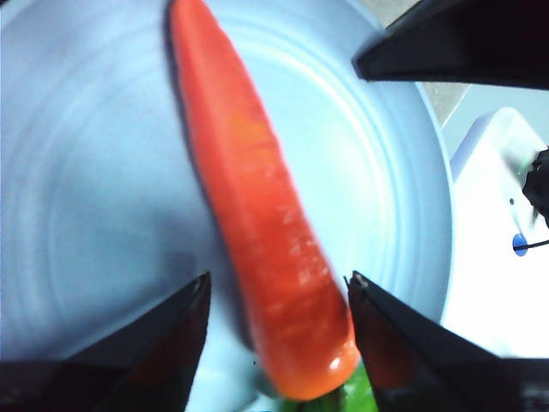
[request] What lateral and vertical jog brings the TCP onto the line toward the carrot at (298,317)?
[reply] right 5mm and down 11mm
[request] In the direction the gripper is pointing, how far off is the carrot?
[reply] 6mm
